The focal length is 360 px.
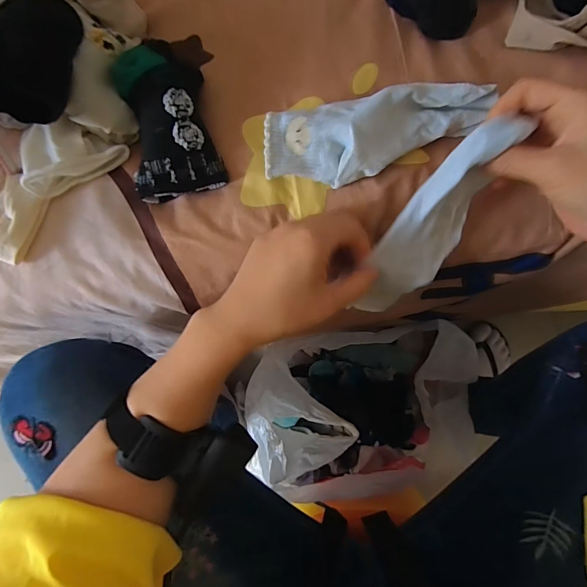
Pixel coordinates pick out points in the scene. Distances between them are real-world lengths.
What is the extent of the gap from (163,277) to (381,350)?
447 millimetres

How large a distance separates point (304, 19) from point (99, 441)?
1.352 ft

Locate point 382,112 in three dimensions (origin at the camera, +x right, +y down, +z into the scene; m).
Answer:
(0.071, -0.145, 0.290)

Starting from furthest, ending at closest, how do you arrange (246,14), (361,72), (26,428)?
1. (246,14)
2. (361,72)
3. (26,428)

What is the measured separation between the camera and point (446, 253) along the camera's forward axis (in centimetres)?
30.6

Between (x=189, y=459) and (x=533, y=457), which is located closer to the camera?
(x=189, y=459)

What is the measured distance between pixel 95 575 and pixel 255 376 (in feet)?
1.016

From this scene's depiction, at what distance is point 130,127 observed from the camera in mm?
316

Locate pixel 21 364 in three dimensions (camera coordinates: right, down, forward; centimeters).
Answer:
(-22.9, 6.0, 30.8)

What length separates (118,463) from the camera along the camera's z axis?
245 millimetres

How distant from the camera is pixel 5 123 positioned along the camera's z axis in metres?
0.287

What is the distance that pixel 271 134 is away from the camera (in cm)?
29.5

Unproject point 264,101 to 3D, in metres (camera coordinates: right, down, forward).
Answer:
(-0.026, -0.175, 0.330)

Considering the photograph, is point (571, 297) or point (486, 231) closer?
point (486, 231)

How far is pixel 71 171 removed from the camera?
302 millimetres

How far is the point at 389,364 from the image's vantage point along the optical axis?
65.2 cm

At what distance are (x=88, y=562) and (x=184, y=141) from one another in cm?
29.9

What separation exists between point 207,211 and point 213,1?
0.230 meters

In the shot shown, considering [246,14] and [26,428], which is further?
[246,14]

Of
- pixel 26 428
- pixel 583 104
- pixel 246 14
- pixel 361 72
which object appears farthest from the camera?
pixel 246 14

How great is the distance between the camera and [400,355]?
66.0 cm

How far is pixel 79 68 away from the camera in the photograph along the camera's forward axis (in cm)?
28.4

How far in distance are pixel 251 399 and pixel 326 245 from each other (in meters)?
0.318
